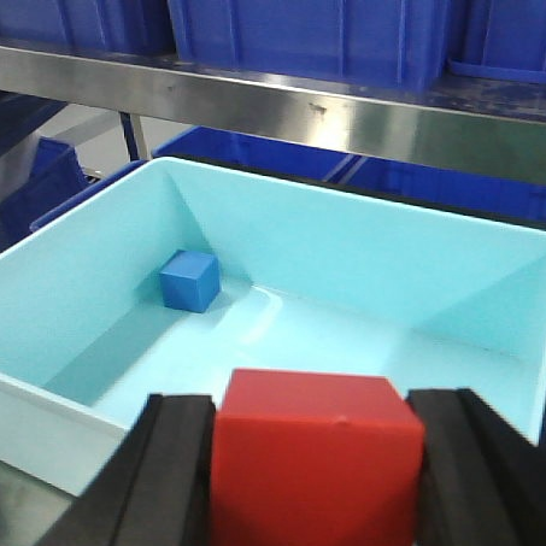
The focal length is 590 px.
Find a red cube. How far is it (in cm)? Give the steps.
Location: (317, 464)
Edge pixels: (211, 472), (417, 484)
Apparent span = √((417 − 211)² + (484 − 472)²) = 206 px
True span ≈ 3.3 cm
Depth = focal length × true span ÷ apparent span = 590 × 3.3 ÷ 206 = 9.5 cm
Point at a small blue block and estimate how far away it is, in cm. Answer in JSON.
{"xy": [188, 279], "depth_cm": 45.4}
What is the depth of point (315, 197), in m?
0.43
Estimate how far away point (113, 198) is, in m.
0.43
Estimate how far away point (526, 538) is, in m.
0.07
